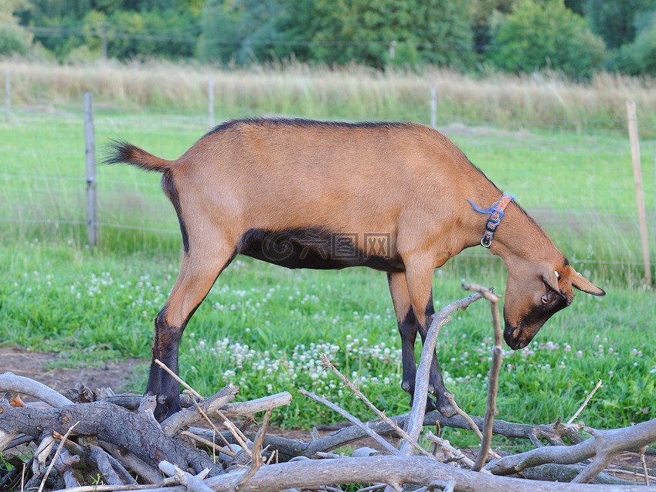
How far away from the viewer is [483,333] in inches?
248

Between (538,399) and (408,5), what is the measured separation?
30.6 m

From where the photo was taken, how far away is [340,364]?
5637 mm

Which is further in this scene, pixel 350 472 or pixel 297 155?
pixel 297 155

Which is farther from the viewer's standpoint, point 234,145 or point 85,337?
point 85,337

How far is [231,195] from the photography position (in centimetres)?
373

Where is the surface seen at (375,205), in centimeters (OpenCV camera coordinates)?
(23, -19, 384)

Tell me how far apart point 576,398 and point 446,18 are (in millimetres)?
31525

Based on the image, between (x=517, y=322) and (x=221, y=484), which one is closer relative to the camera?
(x=221, y=484)

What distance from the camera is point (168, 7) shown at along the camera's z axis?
52.0 metres

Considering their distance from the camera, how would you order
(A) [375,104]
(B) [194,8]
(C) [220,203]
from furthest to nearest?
1. (B) [194,8]
2. (A) [375,104]
3. (C) [220,203]

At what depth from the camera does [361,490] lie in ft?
10.4

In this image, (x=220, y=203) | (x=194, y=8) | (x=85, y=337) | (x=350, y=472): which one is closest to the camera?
(x=350, y=472)

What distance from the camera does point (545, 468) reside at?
355cm

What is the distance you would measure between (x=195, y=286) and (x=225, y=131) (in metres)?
0.80

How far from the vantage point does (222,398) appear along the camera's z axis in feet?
11.9

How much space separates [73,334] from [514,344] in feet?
12.2

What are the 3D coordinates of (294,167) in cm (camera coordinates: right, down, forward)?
(-16, -38, 382)

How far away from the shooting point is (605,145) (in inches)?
575

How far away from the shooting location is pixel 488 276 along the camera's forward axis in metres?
8.10

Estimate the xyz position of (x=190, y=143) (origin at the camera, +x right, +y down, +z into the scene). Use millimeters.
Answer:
(-2422, -1810, 13989)

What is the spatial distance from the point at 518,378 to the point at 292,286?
271 centimetres

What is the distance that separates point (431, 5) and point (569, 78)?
7.49 meters
